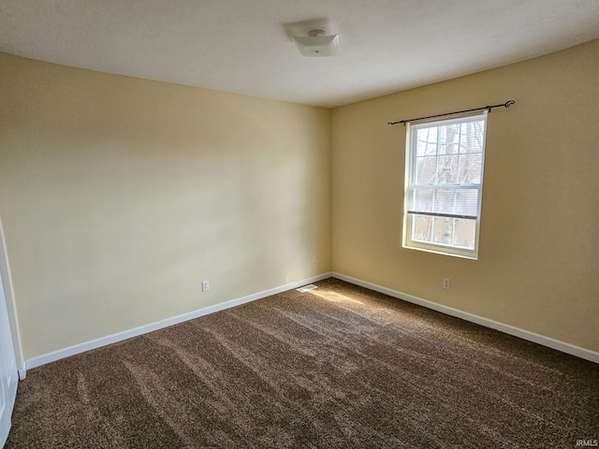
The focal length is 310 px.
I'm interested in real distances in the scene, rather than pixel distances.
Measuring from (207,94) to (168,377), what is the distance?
268 centimetres

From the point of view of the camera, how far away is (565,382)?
7.33 feet

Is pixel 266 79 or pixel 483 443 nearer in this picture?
pixel 483 443

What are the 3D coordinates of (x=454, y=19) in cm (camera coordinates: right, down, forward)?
(95, -126, 194)

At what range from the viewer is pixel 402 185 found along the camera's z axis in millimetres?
3697

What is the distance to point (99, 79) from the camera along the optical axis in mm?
2674

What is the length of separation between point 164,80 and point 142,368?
2.55m

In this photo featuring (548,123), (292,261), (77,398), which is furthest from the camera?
(292,261)

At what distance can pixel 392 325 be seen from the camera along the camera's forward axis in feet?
10.4

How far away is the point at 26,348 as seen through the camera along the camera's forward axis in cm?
251

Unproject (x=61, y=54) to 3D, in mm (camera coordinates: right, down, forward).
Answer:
(-1756, -1252, 2320)

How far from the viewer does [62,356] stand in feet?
8.77

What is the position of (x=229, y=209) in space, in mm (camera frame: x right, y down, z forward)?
(-797, -176, 3596)

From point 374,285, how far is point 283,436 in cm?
263

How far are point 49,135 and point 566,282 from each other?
4.33 m

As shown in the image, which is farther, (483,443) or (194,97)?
(194,97)

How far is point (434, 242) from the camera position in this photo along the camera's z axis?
3549 mm

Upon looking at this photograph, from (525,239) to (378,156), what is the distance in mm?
1810

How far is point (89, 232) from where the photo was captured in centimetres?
273

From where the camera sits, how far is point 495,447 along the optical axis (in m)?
1.71

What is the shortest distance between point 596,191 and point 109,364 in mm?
4044

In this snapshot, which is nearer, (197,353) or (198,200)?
(197,353)

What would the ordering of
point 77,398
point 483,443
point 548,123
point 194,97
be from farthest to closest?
point 194,97
point 548,123
point 77,398
point 483,443
